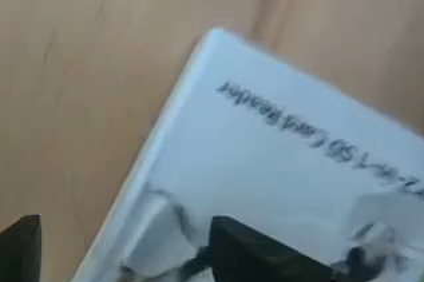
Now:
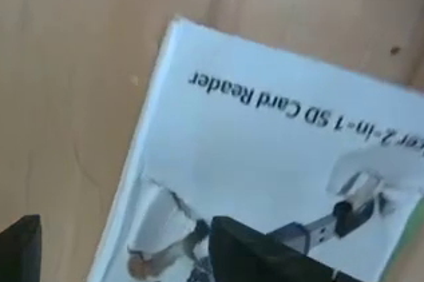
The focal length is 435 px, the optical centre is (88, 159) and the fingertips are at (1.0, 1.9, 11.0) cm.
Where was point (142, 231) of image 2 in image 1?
[138, 247]
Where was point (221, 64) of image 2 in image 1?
[253, 79]
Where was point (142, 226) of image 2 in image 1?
[140, 241]
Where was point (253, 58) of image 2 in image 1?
[285, 79]
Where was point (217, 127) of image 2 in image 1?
[239, 145]
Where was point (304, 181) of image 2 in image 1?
[319, 220]
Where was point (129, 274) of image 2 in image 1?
out of view
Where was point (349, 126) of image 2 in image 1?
[373, 166]
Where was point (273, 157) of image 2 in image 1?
[292, 185]
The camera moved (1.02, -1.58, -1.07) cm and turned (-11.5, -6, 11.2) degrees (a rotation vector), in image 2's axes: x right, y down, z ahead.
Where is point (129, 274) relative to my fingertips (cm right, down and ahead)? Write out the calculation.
Same point in image 1: out of view, so can't triangulate
Depth by eye: about 16.6 cm
Right of the camera = (x - centre x) * depth / focal length = (129 - 88) * 16.6 / 435 = 1.6 cm
Down from the camera = (y - centre y) * depth / focal length = (274 - 159) * 16.6 / 435 = 4.4 cm
From the fingertips = (right, down, depth) - fingertips = (1.6, 4.4, 16.6) - (1.0, 1.9, 11.0) = (0.6, 2.5, 5.6) cm
Would closing now pinch that exact spot? no
